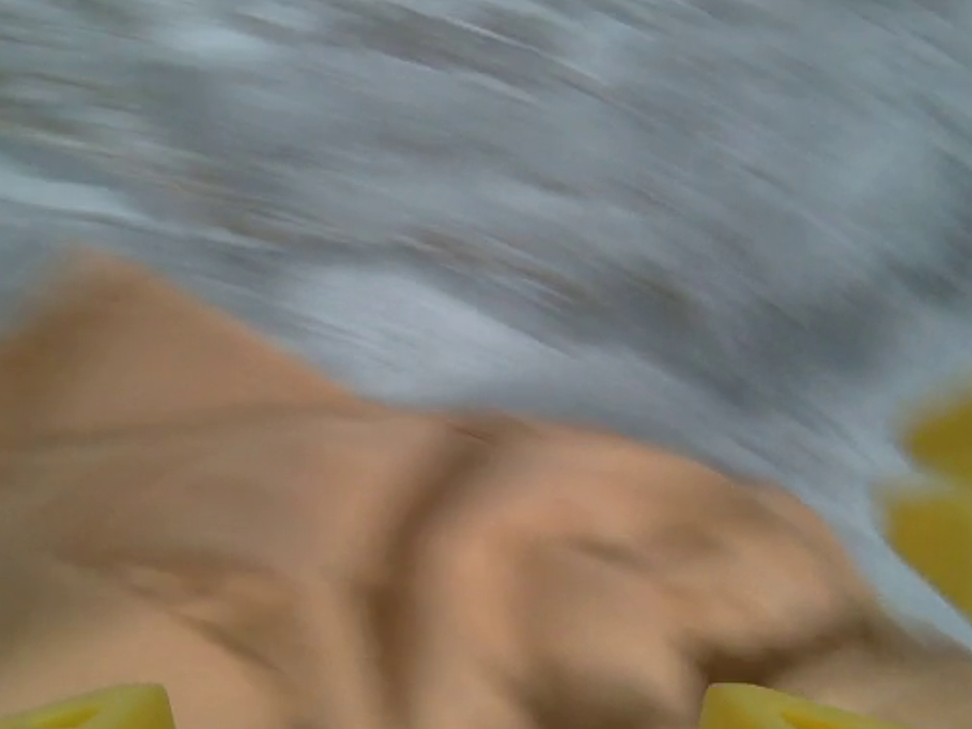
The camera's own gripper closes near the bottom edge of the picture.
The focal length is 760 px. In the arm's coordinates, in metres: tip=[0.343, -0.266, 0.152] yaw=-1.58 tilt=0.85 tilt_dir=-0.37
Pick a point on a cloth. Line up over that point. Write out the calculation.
Cloth: at (435, 635)
Spot straight below the gripper: (273, 714)
Offset right in the picture ≈ 0.039 m
Offset up in the picture ≈ 0.019 m
Picture right, in the arm's axes = (cos(yaw), sin(yaw)) = (cos(-1.58), sin(-1.58)) = (-0.009, -1.000)
Picture up, in the arm's axes = (-sin(yaw), cos(yaw)) = (1.000, -0.009)
Move = offset right · picture right + offset up · picture up = 0.039 · (-0.009, -1.000) + 0.019 · (1.000, -0.009) = (0.019, -0.039) m
Goal = tip + move = (0.343, -0.266) + (0.019, -0.039) = (0.362, -0.305) m
Length of the move = √(0.019² + (-0.039)²) = 0.043 m
Already lined up (within 0.02 m)? 0.043 ≥ 0.02, so no
